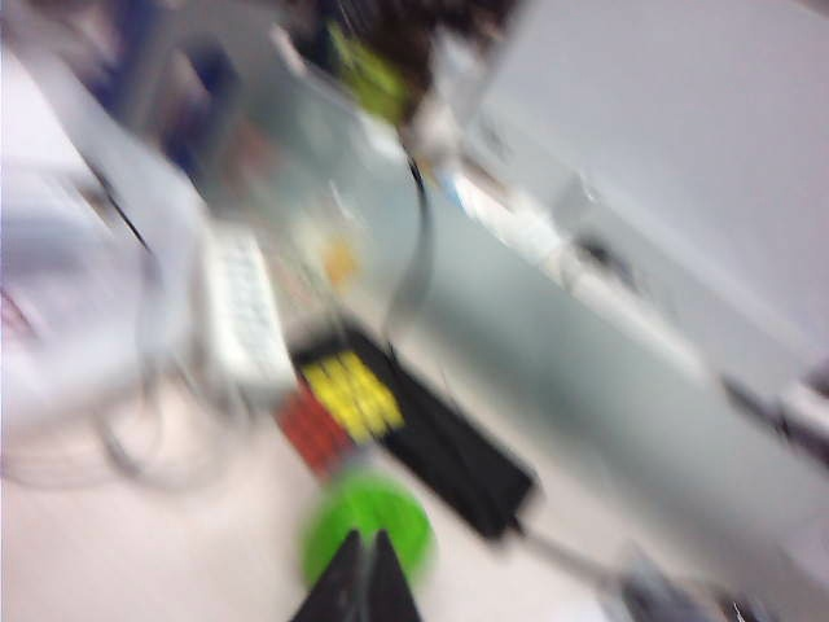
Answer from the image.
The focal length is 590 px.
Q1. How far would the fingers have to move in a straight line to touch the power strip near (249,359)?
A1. The power strip near (249,359) is 0.363 m away.

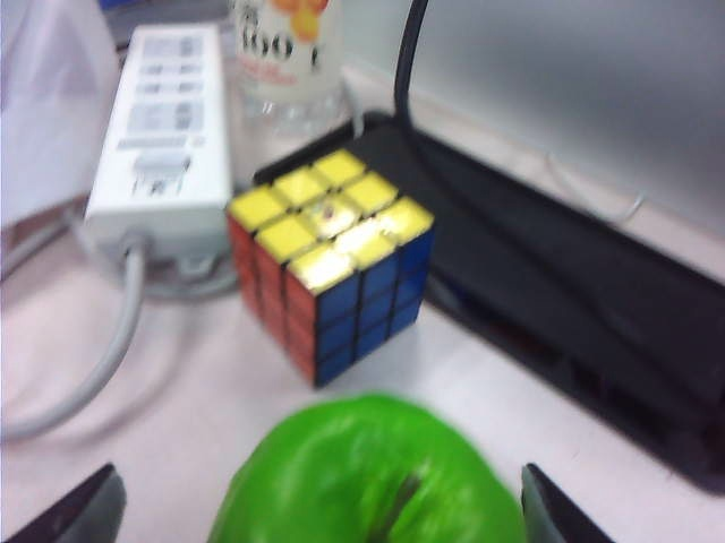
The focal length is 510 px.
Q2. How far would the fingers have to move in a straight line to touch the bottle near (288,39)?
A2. The bottle near (288,39) is 0.247 m away.

